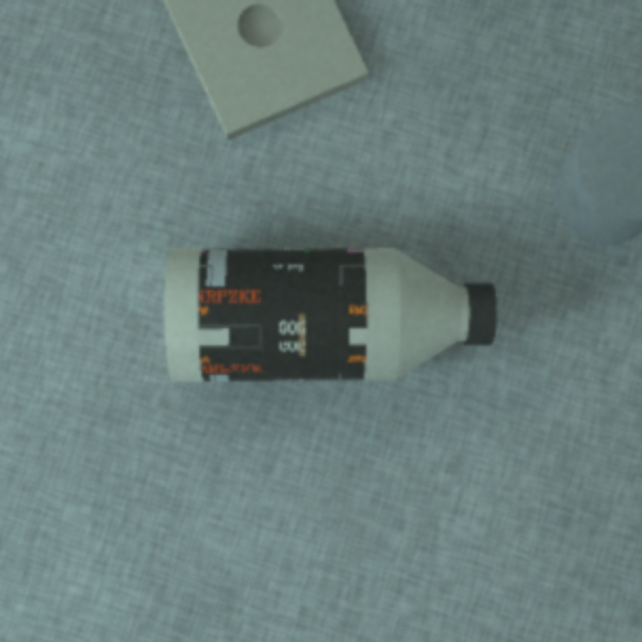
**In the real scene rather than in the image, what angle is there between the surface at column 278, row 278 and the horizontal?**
22°

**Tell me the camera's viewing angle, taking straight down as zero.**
10°

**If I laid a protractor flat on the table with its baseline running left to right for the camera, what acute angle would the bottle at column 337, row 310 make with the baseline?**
1°

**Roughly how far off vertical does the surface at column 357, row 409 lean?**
90°

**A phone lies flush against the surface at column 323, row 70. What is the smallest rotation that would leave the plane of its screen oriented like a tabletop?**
0°

